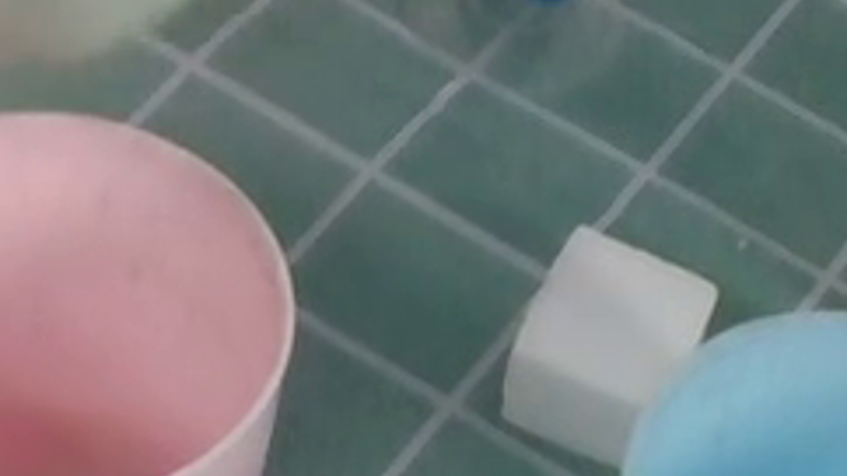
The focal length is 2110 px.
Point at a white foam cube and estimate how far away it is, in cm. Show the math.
Pixel: (614, 320)
Opposite edges: (556, 441), (650, 253)
Size in the image = √((650 - 556)² + (441 - 253)²) = 210 px
Physical size ≈ 4.5 cm
Distance from the camera = focal length · physical size / size in the image = 2110 · 4.5 / 210 = 45.2 cm
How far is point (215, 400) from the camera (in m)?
0.39
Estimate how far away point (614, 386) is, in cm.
43.6
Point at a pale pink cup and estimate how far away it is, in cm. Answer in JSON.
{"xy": [33, 323], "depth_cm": 38.7}
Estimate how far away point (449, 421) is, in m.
0.46
